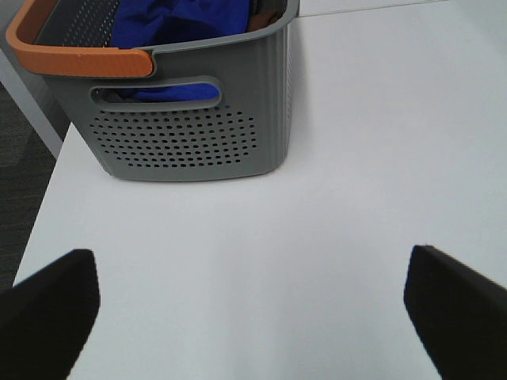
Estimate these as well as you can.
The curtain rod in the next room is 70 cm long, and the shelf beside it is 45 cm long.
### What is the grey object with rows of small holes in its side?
A plastic basket

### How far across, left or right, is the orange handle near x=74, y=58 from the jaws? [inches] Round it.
Left 6 inches

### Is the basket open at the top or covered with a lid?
Open at the top

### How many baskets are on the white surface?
There is one basket.

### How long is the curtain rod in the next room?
The curtain rod is 70 cm long.

